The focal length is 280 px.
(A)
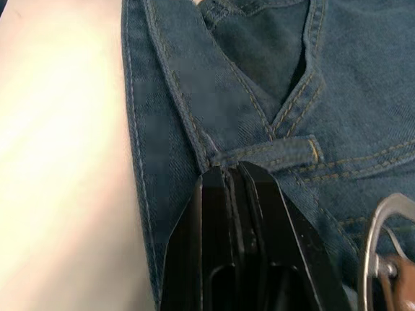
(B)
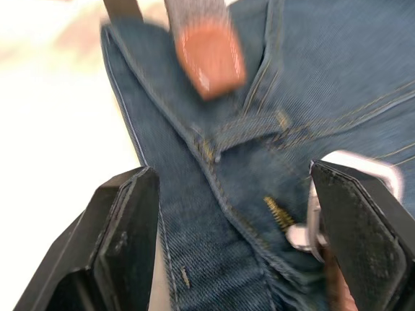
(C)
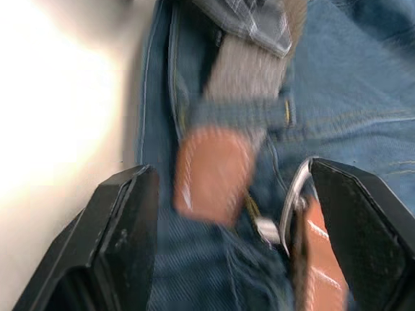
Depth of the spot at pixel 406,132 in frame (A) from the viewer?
13.6cm
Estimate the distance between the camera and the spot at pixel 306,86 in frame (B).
15.9cm
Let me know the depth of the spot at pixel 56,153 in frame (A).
13.9cm
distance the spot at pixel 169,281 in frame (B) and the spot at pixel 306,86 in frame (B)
12.3cm
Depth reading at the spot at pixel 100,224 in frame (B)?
6.4cm
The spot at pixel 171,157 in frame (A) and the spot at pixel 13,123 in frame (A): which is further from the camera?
The spot at pixel 13,123 in frame (A)
